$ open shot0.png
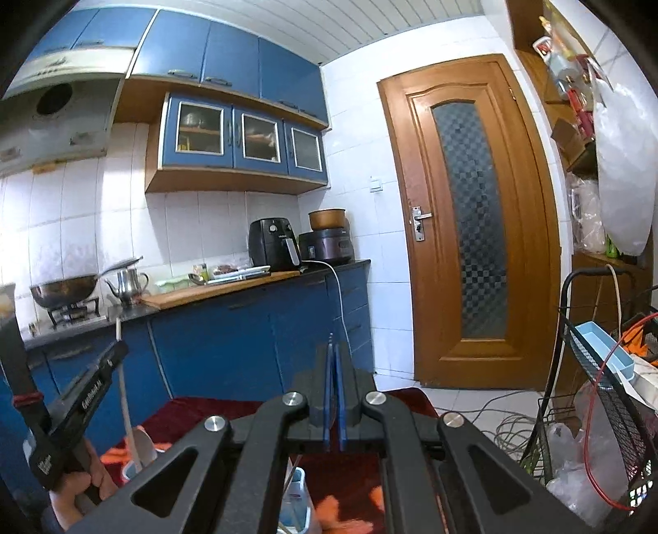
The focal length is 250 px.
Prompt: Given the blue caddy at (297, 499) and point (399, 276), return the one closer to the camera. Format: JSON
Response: {"estimate": "blue caddy at (297, 499)"}

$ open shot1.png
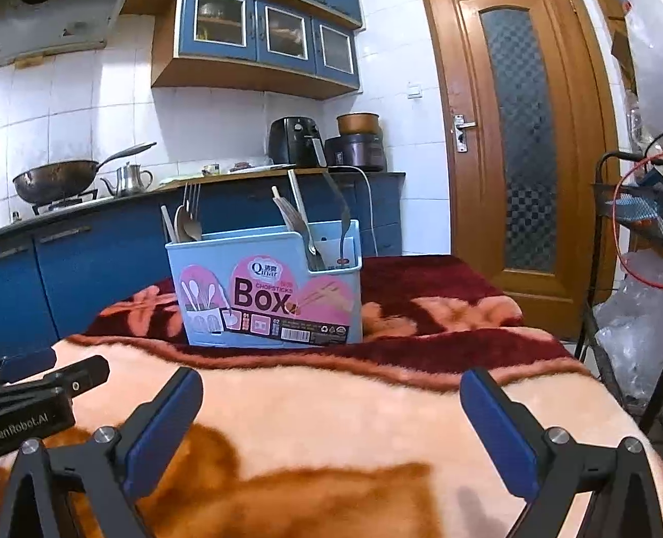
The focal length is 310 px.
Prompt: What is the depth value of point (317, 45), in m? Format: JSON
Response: {"estimate_m": 1.320}

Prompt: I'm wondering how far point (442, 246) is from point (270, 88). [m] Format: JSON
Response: {"estimate_m": 1.249}

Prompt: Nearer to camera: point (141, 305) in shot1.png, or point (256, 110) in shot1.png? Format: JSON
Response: {"estimate": "point (141, 305) in shot1.png"}

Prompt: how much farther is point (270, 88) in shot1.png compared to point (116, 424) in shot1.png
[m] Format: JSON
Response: {"estimate_m": 1.284}

